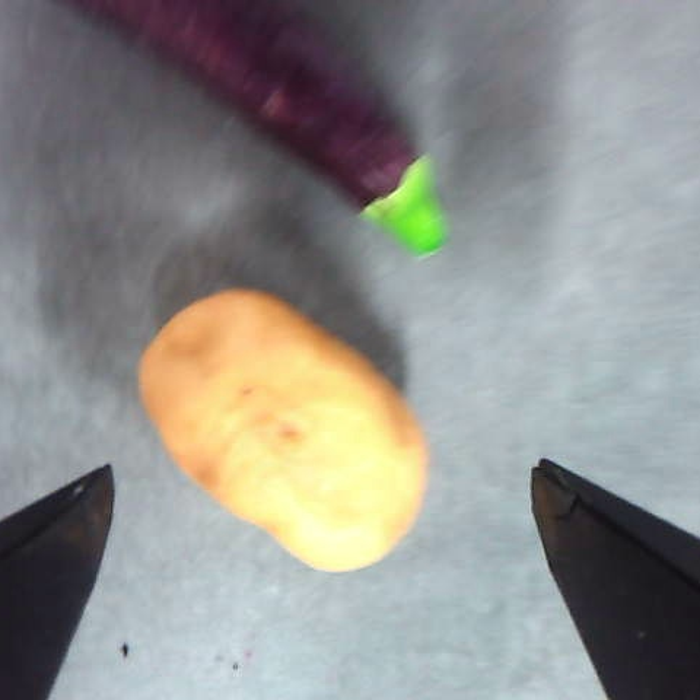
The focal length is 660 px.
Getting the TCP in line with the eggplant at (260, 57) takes 2 cm to the left and 8 cm up.
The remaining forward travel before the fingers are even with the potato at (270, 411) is 5 cm.
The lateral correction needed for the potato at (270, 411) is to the left.
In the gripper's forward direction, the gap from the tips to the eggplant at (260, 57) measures 9 cm.
